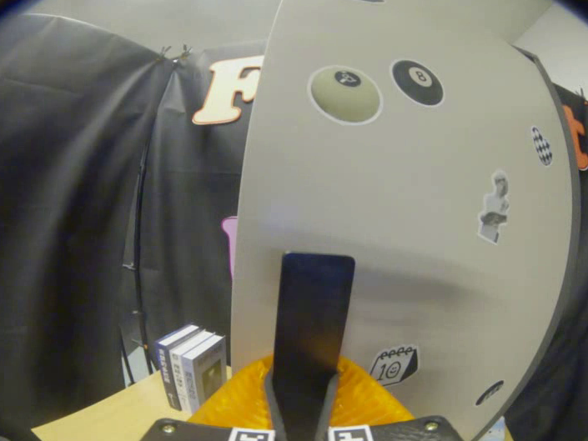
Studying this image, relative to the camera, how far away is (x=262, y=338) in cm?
12.9

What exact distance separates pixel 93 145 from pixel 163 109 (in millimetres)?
258

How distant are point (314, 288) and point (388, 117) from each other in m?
0.117

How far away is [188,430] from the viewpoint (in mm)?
57

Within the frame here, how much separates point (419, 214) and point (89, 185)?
731 mm

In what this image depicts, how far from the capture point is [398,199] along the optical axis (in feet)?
0.474

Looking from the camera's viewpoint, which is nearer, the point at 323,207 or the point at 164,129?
the point at 323,207

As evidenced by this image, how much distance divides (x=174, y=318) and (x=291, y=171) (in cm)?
72.0

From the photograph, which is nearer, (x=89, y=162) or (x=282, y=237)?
(x=282, y=237)

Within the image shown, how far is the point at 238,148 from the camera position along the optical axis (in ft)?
2.125

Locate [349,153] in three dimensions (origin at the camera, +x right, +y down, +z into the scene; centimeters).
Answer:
(2.9, -4.2, 14.1)

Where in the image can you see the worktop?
(114, 431)

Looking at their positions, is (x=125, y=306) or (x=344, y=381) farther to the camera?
(x=125, y=306)

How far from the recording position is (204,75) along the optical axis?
69.4cm

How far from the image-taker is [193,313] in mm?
664

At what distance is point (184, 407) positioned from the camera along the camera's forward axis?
467 millimetres

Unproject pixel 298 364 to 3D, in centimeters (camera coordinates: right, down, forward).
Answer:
(0.1, 7.6, 10.9)

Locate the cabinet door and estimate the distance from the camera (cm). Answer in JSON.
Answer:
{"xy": [397, 214], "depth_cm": 14.5}

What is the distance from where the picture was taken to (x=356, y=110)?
0.141 meters
